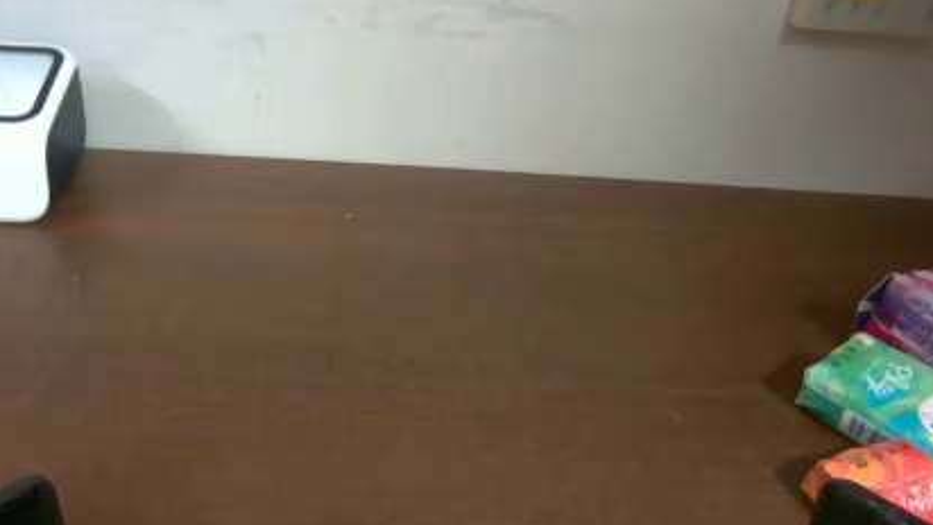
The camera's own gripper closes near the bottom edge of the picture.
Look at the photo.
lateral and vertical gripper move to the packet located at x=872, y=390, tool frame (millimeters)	right: 226, then down: 148
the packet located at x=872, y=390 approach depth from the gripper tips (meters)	0.24
